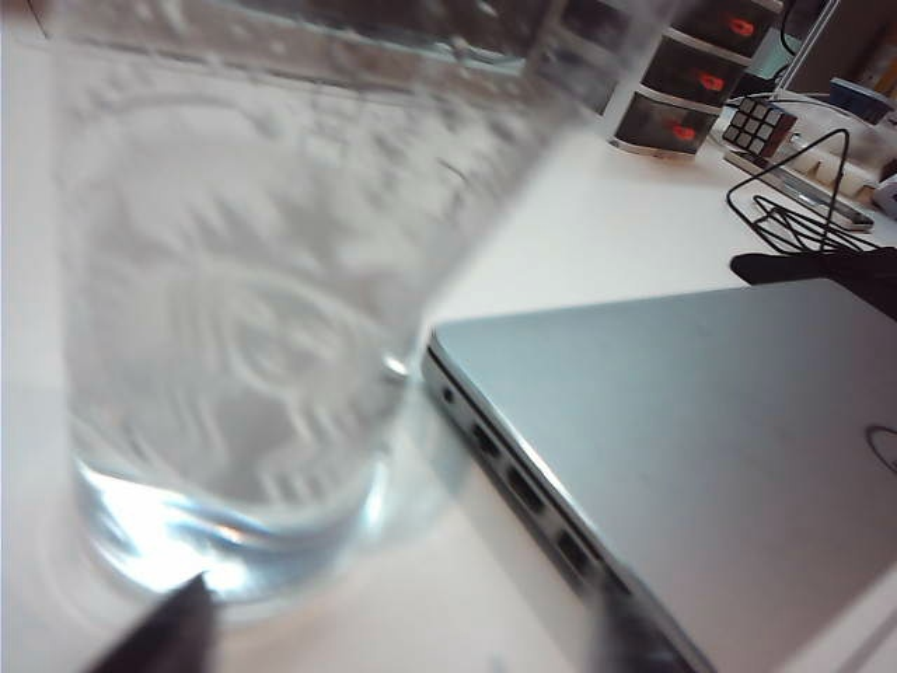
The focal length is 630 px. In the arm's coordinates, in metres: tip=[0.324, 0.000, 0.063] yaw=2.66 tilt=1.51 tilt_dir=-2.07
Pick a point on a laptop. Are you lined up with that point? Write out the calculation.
Laptop: at (695, 447)
Going straight down, the gripper lands: below the picture
Gap right in the picture ≈ 0.095 m
Gap up in the picture ≈ 0.094 m
Picture right, in the arm's axes = (cos(yaw), sin(yaw)) = (cos(2.66), sin(2.66)) = (-0.886, 0.463)
Picture up, in the arm's axes = (-sin(yaw), cos(yaw)) = (-0.463, -0.886)
Move = gap right * picture right + gap up * picture up = 0.095 * (-0.886, 0.463) + 0.094 * (-0.463, -0.886) = (-0.128, -0.039) m
Goal = tip + move = (0.324, 0.000) + (-0.128, -0.039) = (0.196, -0.039) m
Length of the move = sqrt((-0.128)^2 + (-0.039)^2) = 0.134 m
Lined up (within 0.02 m)? 0.134 >= 0.02, so no
